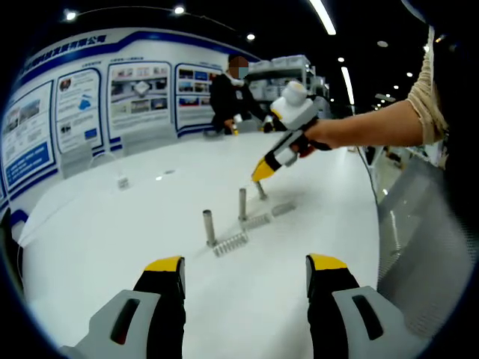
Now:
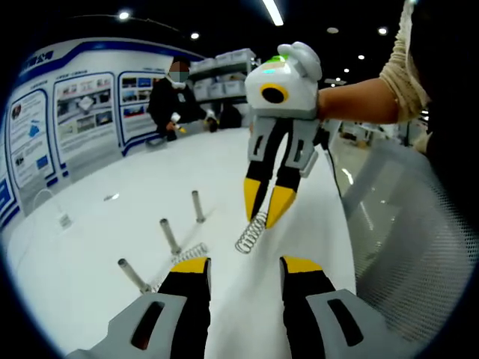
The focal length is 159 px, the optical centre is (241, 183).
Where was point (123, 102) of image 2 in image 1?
[179, 91]
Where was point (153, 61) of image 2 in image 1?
[210, 57]
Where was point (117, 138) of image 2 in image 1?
[170, 124]
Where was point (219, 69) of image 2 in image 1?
[275, 73]
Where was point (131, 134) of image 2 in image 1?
[184, 123]
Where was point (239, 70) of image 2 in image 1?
[294, 76]
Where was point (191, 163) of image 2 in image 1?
[250, 157]
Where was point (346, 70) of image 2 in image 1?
[396, 87]
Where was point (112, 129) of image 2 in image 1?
[167, 114]
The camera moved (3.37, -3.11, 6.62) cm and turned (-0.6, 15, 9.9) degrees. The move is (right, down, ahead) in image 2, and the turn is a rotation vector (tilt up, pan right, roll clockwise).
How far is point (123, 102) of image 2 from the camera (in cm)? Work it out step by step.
Match in image 1: (179, 91)
Lens distortion: too large to triangulate
Depth by eye: about 153.8 cm
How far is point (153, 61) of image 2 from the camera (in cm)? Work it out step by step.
Match in image 1: (210, 57)
Lens distortion: too large to triangulate
Depth by eye: about 172.9 cm
